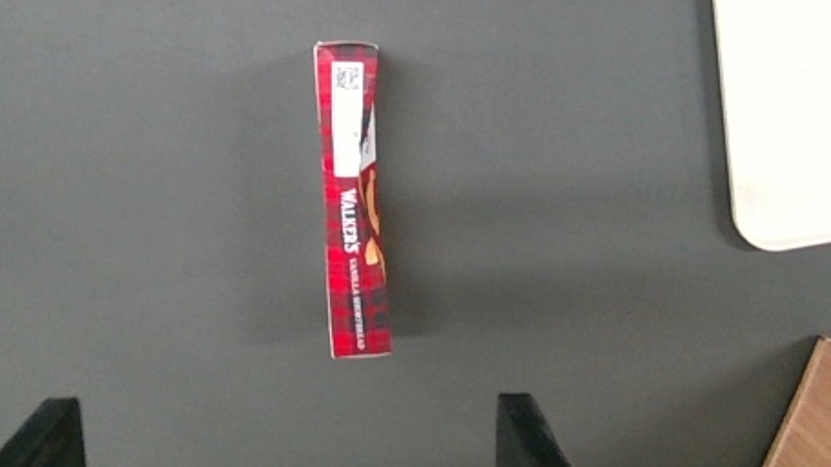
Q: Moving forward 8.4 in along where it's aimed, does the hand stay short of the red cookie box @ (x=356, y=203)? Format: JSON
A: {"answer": true}
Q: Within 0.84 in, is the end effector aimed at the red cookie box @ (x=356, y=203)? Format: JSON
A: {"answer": false}
